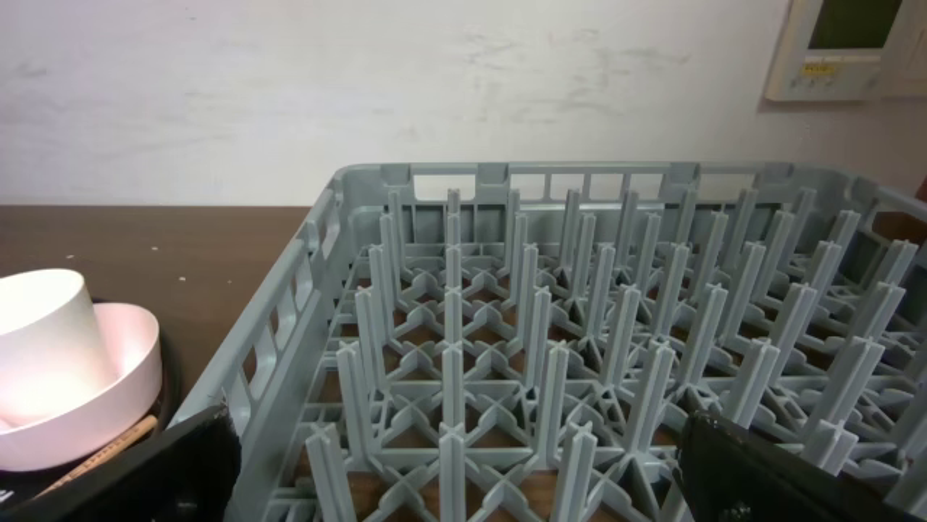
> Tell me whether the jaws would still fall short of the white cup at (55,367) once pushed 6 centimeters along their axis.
yes
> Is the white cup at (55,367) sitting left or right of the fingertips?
left
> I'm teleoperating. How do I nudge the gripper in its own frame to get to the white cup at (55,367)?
left: 24.0 centimeters, down: 10.1 centimeters and forward: 15.1 centimeters
